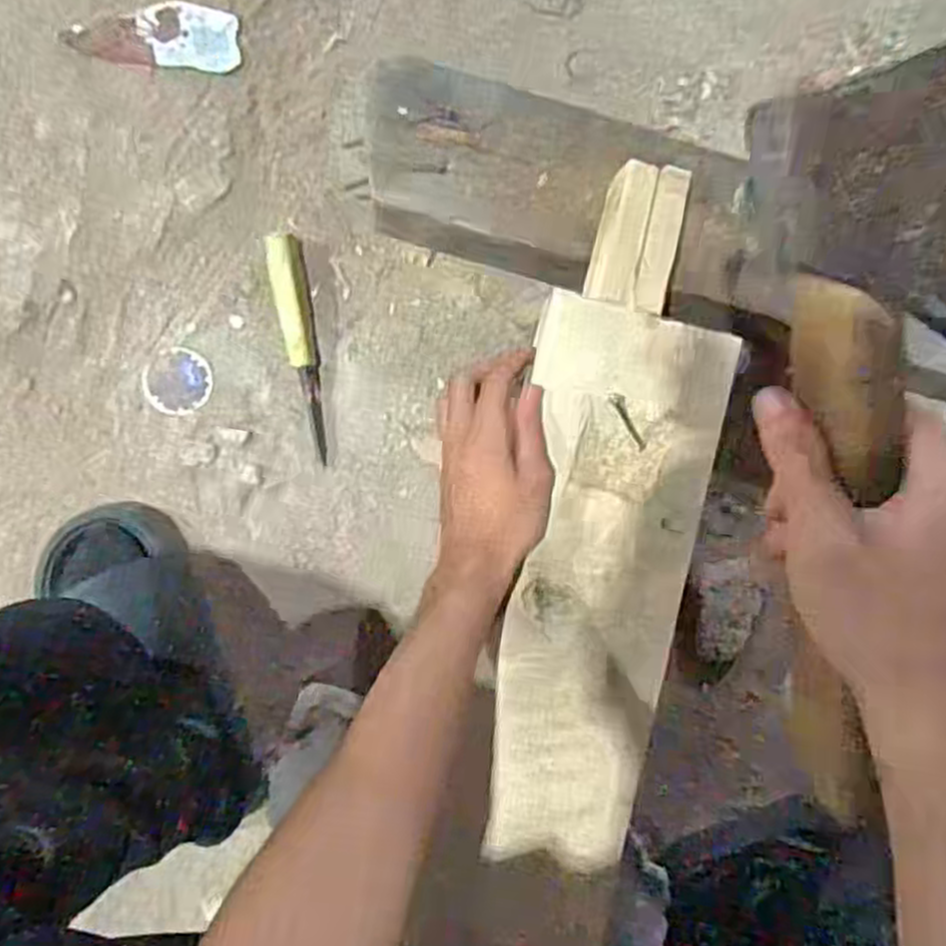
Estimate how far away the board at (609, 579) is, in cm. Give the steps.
Opposite edges: (646, 313), (517, 856)
Actual size: about 37.9 cm
Apparent size = sqrt((646 - 517)^2 + (856 - 313)^2) = 558 px
Focal length: about 790 px
Distance from the camera = focal length * actual size / apparent size = 790 * 37.9 / 558 = 53.7 cm
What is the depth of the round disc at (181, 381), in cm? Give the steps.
Opposite edges: (141, 381), (213, 381)
Actual size: about 5.9 cm
Apparent size = 213 - 141 = 72 px
Distance from the camera = focal length * actual size / apparent size = 790 * 5.9 / 72 = 64.7 cm
